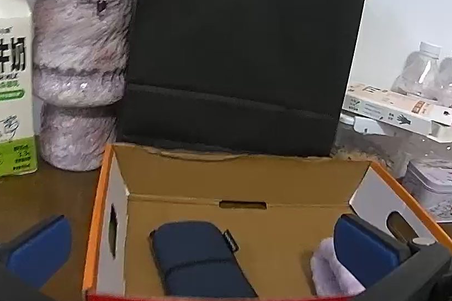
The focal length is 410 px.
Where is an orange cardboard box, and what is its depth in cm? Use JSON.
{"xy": [277, 205], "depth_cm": 49.7}
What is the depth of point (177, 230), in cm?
38.3
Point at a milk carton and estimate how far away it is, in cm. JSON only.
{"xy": [1, 31], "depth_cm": 40.8}
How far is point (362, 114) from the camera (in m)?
0.481
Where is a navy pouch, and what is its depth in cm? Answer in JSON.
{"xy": [194, 257], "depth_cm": 34.4}
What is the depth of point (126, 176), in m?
0.459
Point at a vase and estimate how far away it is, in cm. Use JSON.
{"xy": [81, 21], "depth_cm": 43.1}
